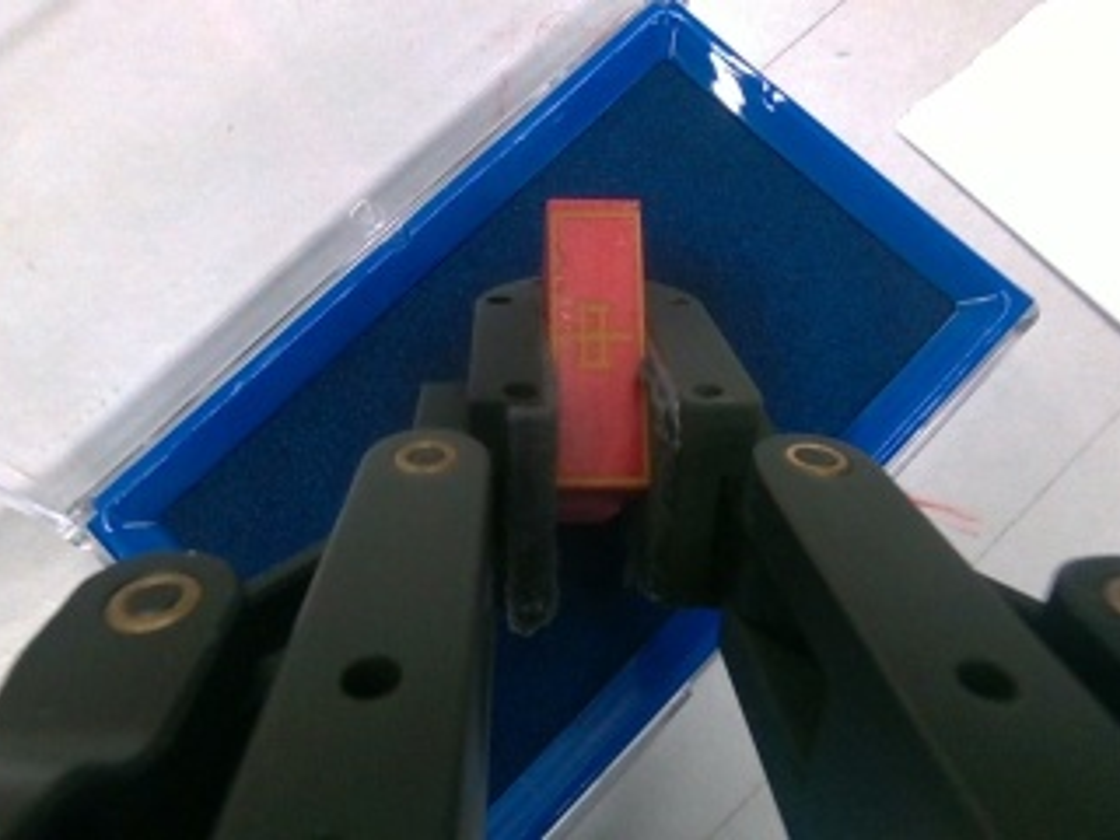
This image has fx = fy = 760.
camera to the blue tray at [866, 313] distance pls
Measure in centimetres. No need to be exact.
12 centimetres
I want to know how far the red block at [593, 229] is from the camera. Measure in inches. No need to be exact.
4 inches
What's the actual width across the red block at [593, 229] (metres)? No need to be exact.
0.01 metres
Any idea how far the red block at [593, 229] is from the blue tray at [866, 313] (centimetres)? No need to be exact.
5 centimetres
